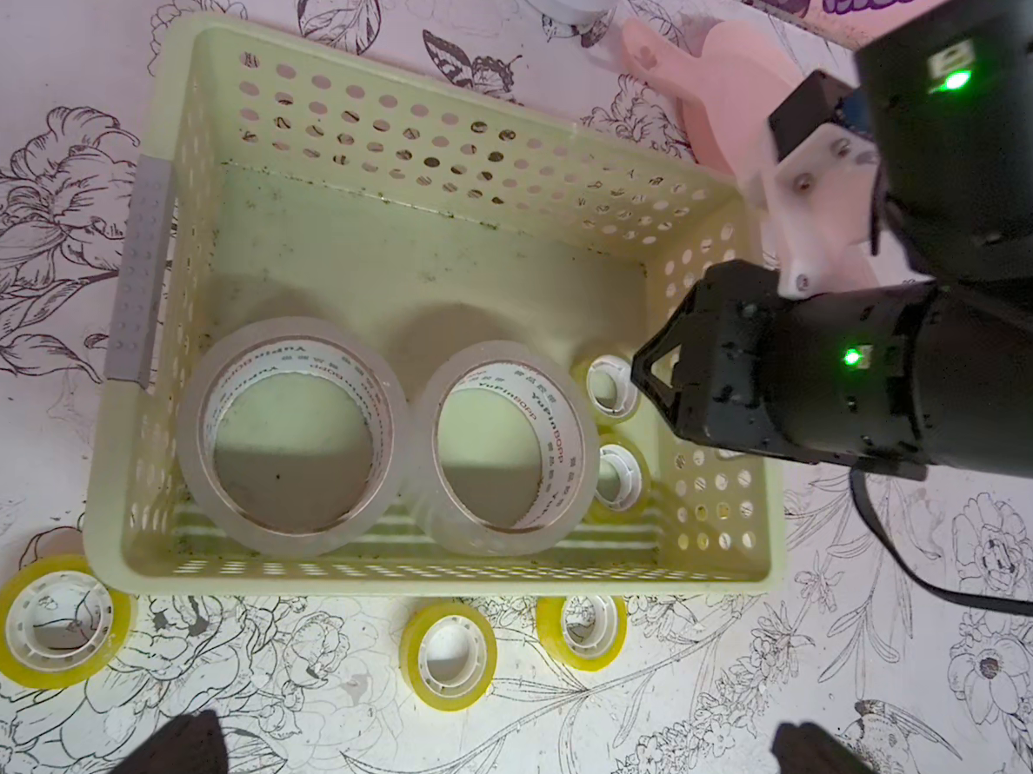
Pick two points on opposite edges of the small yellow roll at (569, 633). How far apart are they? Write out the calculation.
Physical size ~ 5.0 cm
Opposite edges: (537, 633), (625, 633)
Size in the image = 625 - 537 = 88 px
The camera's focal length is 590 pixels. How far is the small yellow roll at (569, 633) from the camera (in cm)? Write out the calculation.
Distance = focal length * physical size / size in the image = 590 * 5.0 / 88 = 33.5 cm
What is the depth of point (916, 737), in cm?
40.9
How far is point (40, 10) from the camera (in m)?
0.289
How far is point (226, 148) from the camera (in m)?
0.297
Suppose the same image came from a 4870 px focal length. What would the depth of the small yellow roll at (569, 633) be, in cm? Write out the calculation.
Distance = focal length * physical size / size in the image = 4870 * 5.0 / 88 = 276.7 cm
